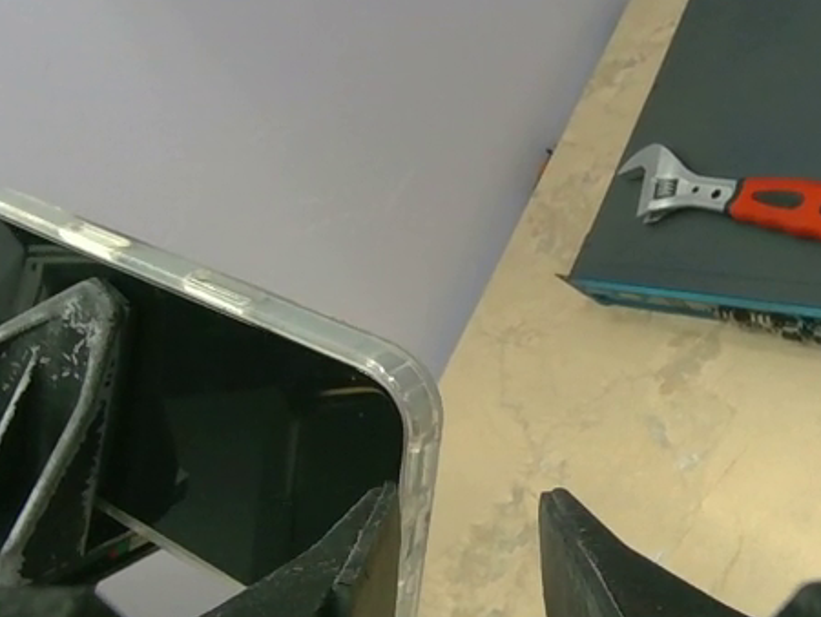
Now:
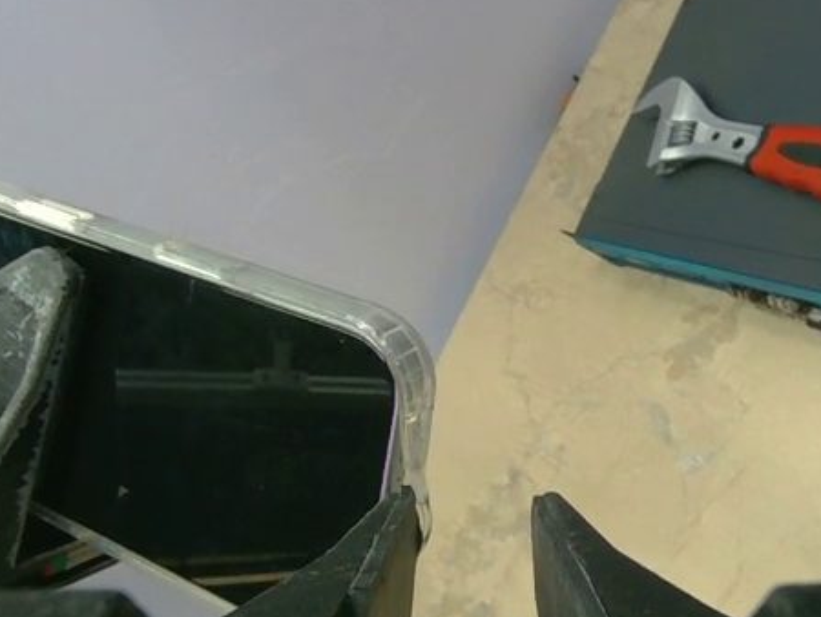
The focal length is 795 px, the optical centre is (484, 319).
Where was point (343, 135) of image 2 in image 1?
[351, 194]
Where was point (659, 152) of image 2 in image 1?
[647, 204]
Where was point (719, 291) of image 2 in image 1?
[701, 317]
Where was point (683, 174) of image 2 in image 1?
[667, 221]
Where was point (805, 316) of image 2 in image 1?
[780, 329]
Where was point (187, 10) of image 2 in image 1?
[221, 78]
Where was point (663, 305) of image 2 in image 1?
[650, 334]
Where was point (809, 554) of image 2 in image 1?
[799, 520]
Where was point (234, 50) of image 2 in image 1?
[260, 115]
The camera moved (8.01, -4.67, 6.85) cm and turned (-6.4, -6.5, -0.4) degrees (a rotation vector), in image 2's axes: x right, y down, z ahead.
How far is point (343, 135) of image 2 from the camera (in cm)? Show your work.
In image 1: (351, 194)
Lens distortion: small
With the camera's turn undone = (351, 194) rotated by (6.4, 6.5, 0.4) degrees = (442, 102)
Disparity in x = 442 − 343 = 99 px
Pixels from centre = 442 − 484 = -42 px
Depth = (focal length × move right − pixels from centre × move ahead) ÷ disparity = (795 × 8.01 − (-42) × 6.85) ÷ 99 = (6367.95 − (-287.7)) ÷ 99 = 6655.65 ÷ 99 = 67.2 cm
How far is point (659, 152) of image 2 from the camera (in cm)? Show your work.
In image 1: (647, 204)
Lens distortion: small
With the camera's turn undone = (647, 204) rotated by (6.4, 6.5, 0.4) degrees = (750, 108)
Disparity in x = 750 − 659 = 91 px
Pixels from centre = 750 − 484 = 266 px
Depth = (focal length × move right − pixels from centre × move ahead) ÷ disparity = (795 × 8.01 − 266 × 6.85) ÷ 91 = (6367.95 − 1822.1) ÷ 91 = 4545.85 ÷ 91 = 50.0 cm
